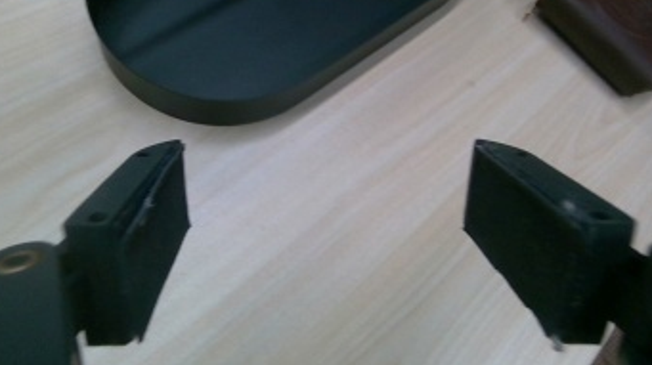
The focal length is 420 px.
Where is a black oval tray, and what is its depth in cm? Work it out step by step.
Position in the image: (245, 0)
Endpoints: (92, 17), (419, 17)
Apparent size = 419 - 92 = 327 px
Actual size ~ 20.4 cm
Distance = focal length * actual size / apparent size = 420 * 20.4 / 327 = 26.2 cm
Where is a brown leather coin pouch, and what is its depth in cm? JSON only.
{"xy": [626, 29], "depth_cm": 28.7}
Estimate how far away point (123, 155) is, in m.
0.22
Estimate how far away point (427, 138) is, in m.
0.26
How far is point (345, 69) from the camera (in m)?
0.26
